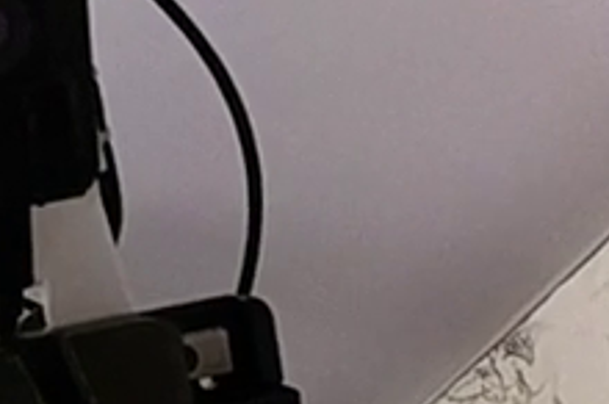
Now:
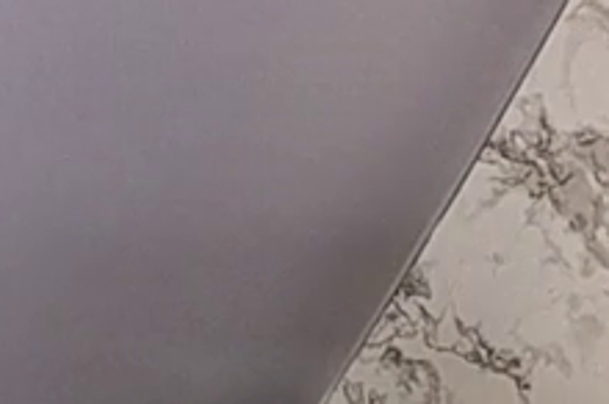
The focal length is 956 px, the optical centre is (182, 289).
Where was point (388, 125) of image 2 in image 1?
[537, 159]
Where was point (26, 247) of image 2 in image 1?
hidden
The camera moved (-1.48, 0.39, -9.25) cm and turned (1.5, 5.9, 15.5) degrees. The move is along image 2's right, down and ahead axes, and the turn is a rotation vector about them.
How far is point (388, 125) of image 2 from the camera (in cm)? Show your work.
Match in image 1: (537, 159)
Lens distortion: too large to triangulate
Estimated depth ≈ 74.7 cm
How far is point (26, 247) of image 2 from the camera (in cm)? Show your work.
Match in image 1: hidden, so can't triangulate
Estimated depth ≈ 72.1 cm
